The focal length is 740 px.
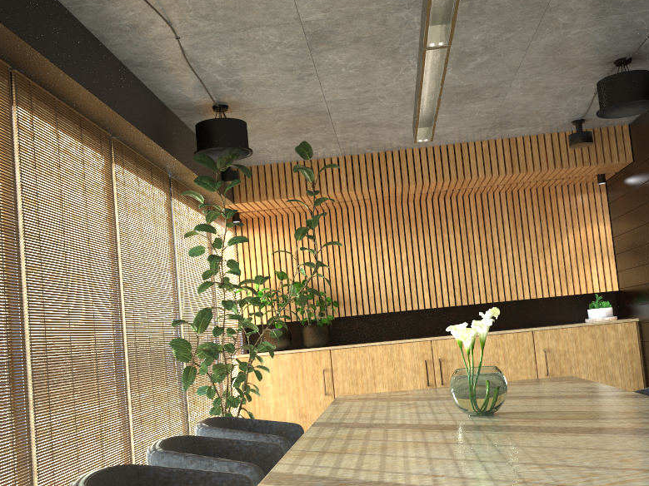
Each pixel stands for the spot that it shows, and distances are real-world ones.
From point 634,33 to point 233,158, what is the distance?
3.36m

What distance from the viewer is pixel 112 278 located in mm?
5380

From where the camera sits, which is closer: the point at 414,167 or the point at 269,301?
the point at 414,167

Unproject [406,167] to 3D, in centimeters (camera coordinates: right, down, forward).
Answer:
(104, -94, 931)

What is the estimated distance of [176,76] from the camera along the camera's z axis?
5771 millimetres

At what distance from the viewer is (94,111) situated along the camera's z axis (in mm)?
5106

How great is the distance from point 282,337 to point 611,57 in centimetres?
503

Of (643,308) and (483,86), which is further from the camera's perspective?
(643,308)

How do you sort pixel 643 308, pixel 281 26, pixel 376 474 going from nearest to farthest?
pixel 376 474
pixel 281 26
pixel 643 308

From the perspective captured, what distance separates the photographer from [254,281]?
8.31 metres

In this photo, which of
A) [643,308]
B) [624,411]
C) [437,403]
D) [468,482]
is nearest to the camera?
[468,482]

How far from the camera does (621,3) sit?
5131 mm

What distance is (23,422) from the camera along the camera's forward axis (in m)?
3.91

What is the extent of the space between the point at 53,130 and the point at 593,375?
671 centimetres

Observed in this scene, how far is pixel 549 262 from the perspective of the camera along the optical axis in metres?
9.48

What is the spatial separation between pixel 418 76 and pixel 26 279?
8.50 ft

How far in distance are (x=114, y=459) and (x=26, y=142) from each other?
2210 millimetres

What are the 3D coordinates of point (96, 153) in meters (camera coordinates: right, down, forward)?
(-1.63, -0.64, 5.36)

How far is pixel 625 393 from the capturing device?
4.10m

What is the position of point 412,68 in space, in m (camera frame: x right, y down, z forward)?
(0.72, -1.41, 6.04)

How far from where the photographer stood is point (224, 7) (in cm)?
467

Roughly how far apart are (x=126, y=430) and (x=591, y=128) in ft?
20.1

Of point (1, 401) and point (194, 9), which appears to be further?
point (194, 9)
